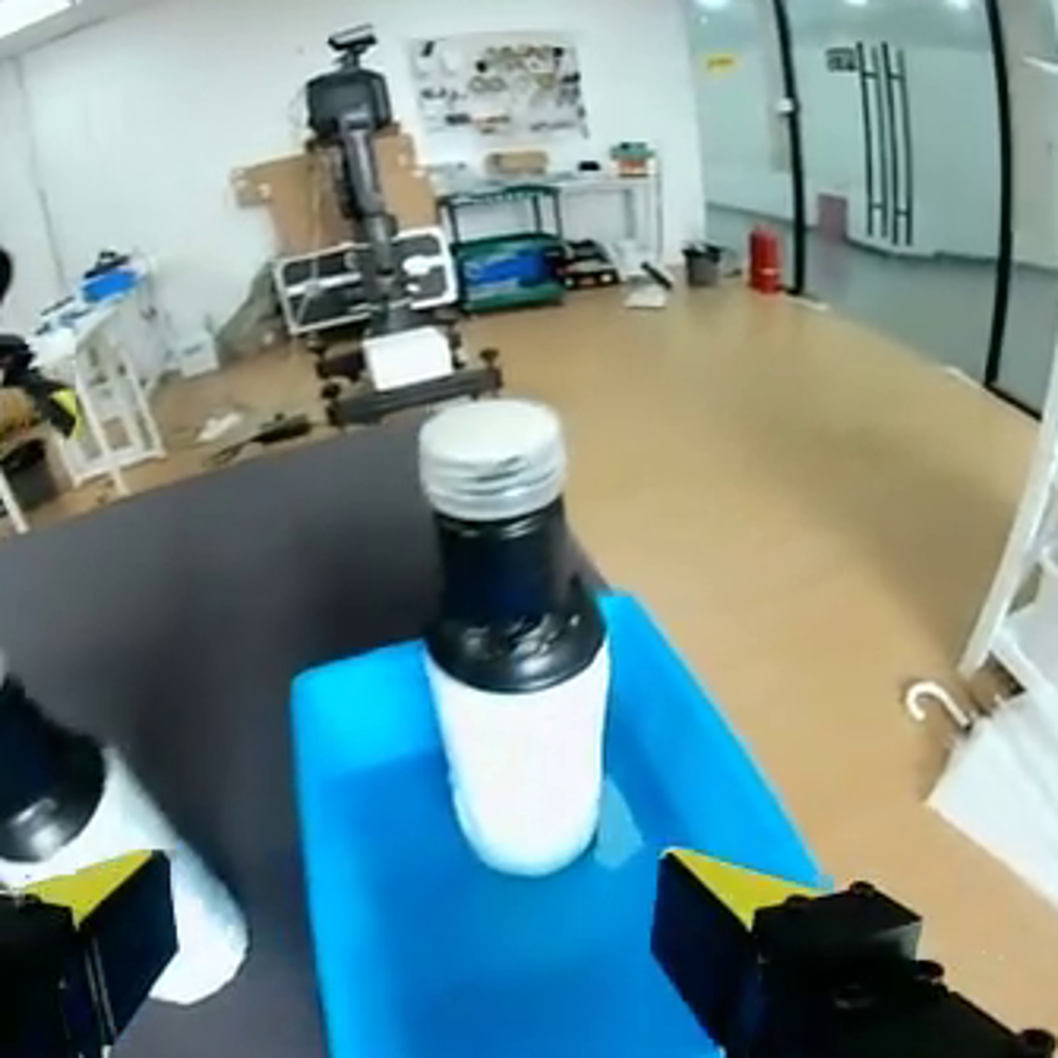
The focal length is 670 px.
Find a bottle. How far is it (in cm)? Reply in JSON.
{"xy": [519, 664], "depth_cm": 20.3}
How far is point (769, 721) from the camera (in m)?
1.264
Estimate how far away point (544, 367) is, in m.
2.818
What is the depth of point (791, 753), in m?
1.194
